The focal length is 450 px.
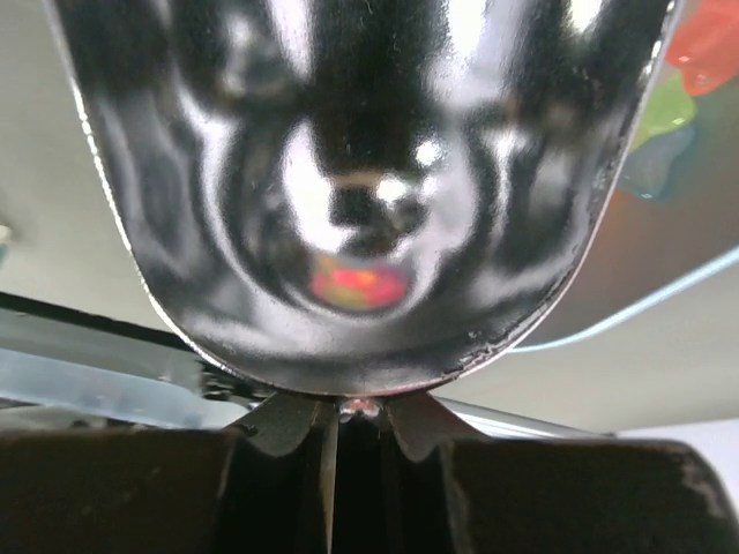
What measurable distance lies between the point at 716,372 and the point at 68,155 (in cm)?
31.2

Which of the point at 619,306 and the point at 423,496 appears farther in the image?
the point at 619,306

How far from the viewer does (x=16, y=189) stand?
17.0 cm

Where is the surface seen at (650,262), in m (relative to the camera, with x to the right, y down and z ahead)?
(0.097, -0.006, 0.155)

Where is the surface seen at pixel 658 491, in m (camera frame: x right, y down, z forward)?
(0.020, 0.015, 0.031)

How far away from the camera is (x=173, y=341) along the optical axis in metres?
0.333

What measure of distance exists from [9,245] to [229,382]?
0.723 feet

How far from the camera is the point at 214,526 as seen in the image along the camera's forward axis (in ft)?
0.097

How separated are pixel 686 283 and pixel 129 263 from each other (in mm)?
239

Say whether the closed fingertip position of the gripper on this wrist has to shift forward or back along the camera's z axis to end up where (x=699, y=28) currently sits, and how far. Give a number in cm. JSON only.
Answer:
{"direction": "back", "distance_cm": 6.6}

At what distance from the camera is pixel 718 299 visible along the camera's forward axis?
171 millimetres

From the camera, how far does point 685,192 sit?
0.122 m

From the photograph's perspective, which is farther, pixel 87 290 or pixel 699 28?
pixel 87 290

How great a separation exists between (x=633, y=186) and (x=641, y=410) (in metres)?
0.268

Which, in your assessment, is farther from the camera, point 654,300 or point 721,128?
point 654,300

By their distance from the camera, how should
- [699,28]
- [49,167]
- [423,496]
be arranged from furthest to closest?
1. [49,167]
2. [699,28]
3. [423,496]

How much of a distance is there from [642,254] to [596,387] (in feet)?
0.554

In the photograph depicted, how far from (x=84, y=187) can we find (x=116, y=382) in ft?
1.199

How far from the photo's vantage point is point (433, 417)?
0.080 metres

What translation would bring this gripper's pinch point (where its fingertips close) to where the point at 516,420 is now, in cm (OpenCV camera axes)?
(14.4, 11.3, 28.1)

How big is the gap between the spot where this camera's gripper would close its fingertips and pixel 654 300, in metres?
0.121

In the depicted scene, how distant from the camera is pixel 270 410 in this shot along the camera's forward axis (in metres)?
0.084

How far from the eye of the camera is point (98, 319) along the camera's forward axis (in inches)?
12.33

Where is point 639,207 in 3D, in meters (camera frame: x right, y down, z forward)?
(0.078, -0.021, 0.130)

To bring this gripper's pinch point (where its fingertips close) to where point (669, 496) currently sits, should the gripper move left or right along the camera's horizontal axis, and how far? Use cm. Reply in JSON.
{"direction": "right", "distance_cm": 2.5}

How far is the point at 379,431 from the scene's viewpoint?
0.073 metres

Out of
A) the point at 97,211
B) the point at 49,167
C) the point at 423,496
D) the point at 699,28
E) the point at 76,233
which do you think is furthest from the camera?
the point at 76,233
